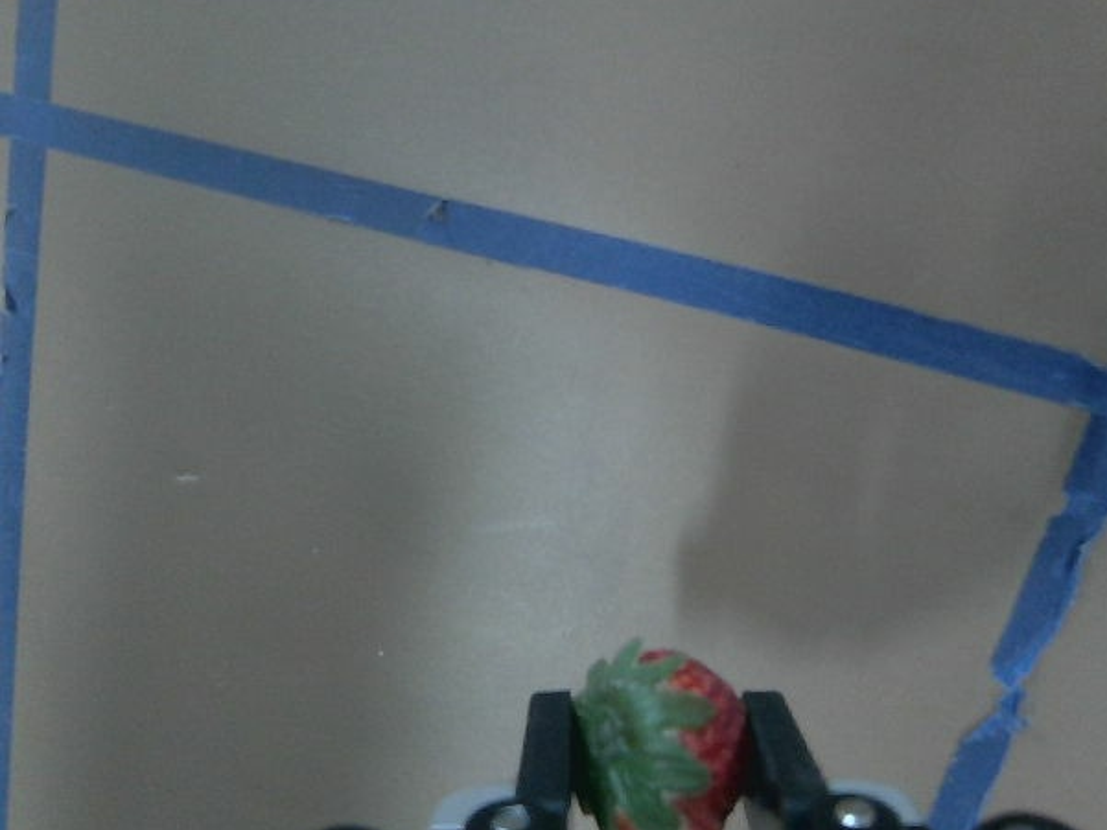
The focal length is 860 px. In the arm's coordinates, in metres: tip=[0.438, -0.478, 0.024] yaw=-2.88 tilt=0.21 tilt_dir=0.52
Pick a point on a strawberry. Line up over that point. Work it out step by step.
Strawberry: pixel (660, 720)
Spot straight below the gripper: (657, 746)
Gap right in the picture ≈ 0.004 m
Gap up in the picture ≈ 0.019 m
Picture right, in the arm's axes = (cos(yaw), sin(yaw)) = (cos(-2.88), sin(-2.88)) = (-0.966, -0.259)
Picture up, in the arm's axes = (-sin(yaw), cos(yaw)) = (0.259, -0.966)
Move = gap right * picture right + gap up * picture up = 0.004 * (-0.966, -0.259) + 0.019 * (0.259, -0.966) = (0.001, -0.019) m
Goal = tip + move = (0.438, -0.478) + (0.001, -0.019) = (0.439, -0.497) m
Distance to move = sqrt(0.001^2 + (-0.019)^2) = 0.019 m
Lined up already (within 0.02 m)? 0.019 < 0.02, so yes
